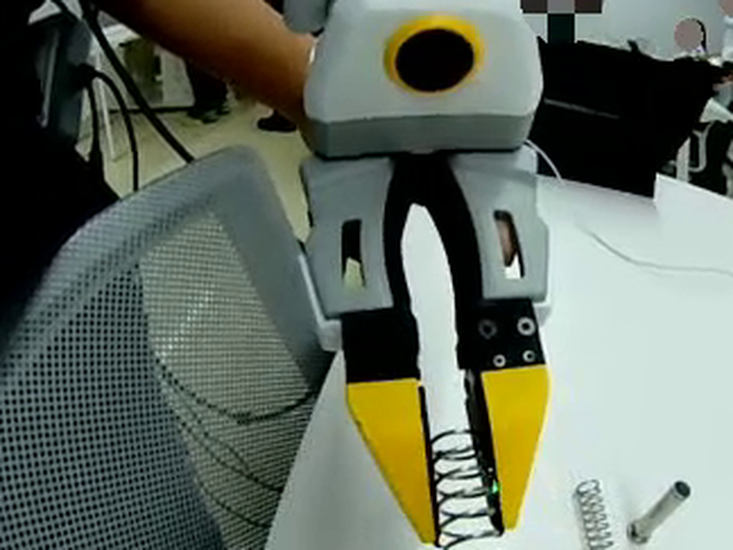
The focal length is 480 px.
What's the distance from my viewpoint to the point at (261, 209)? Answer in cm. Format: JSON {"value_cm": 31.2}
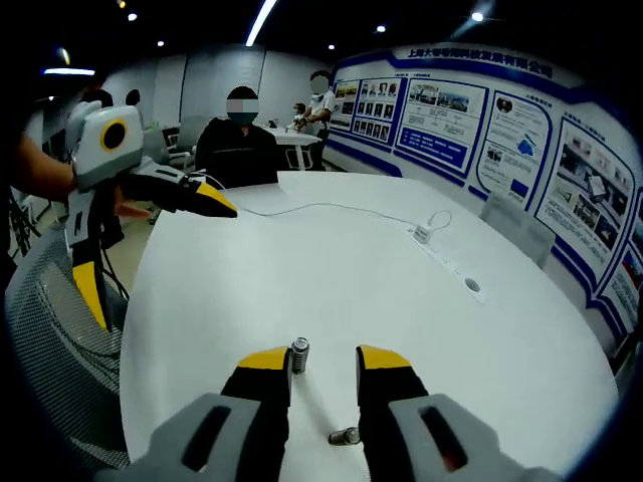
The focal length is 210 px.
What's the distance from my viewpoint to the point at (265, 360)? Answer in cm. Format: JSON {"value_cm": 9.0}
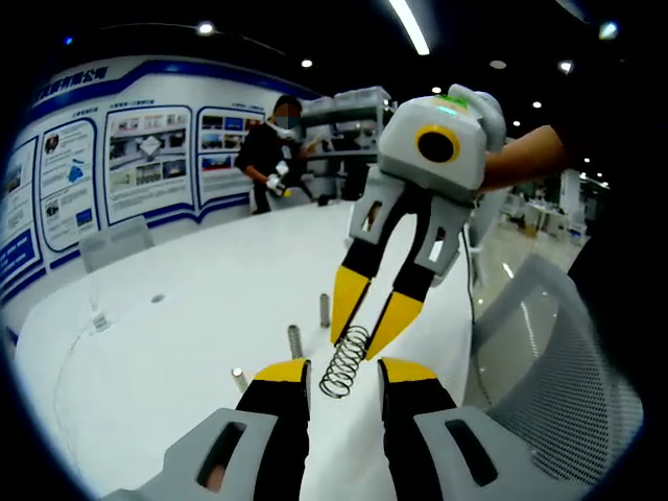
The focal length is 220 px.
What's the distance from my viewpoint to the point at (170, 192)? Answer in cm. Format: JSON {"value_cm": 161.4}
